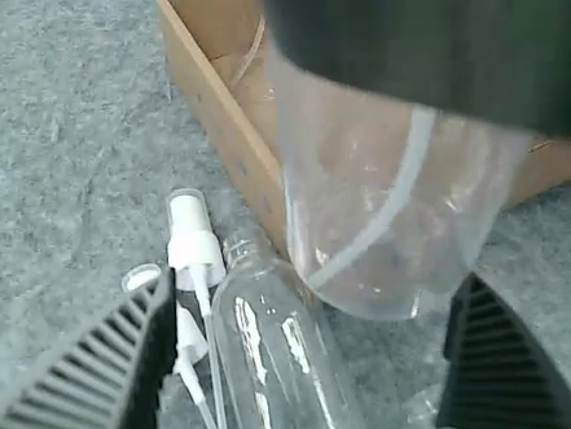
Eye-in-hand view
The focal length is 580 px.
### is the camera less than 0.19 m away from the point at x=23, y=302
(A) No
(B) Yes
(A)

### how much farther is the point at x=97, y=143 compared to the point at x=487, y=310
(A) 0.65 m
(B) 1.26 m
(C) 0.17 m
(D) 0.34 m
(C)

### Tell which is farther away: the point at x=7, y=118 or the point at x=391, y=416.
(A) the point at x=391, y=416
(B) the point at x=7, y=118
(B)

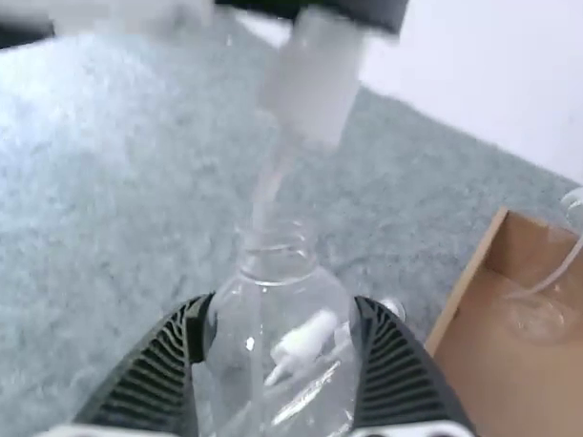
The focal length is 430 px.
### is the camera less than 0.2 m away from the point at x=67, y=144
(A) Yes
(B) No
(B)

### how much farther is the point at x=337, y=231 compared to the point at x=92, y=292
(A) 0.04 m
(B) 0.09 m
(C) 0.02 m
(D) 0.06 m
(D)

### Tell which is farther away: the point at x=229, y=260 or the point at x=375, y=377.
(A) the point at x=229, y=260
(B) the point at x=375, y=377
(A)

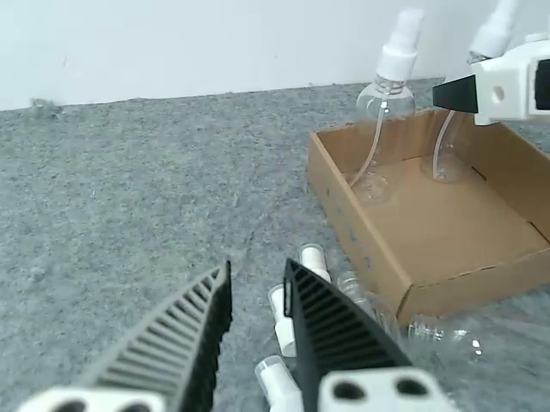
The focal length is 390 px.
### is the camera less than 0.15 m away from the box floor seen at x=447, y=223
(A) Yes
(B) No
(B)

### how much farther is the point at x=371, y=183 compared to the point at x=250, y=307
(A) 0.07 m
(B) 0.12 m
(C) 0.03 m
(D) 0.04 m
(A)

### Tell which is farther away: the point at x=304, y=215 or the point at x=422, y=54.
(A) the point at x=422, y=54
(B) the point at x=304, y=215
(A)

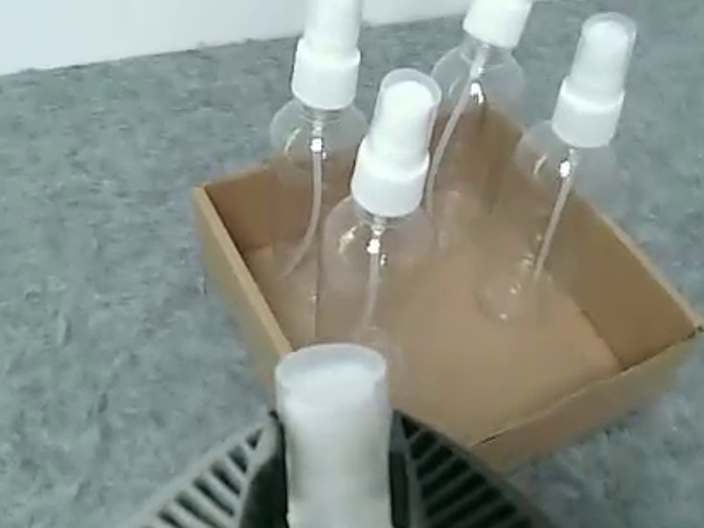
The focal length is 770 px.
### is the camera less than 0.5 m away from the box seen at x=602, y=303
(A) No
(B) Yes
(B)

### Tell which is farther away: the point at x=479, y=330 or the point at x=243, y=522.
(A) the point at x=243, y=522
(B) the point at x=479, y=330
(B)

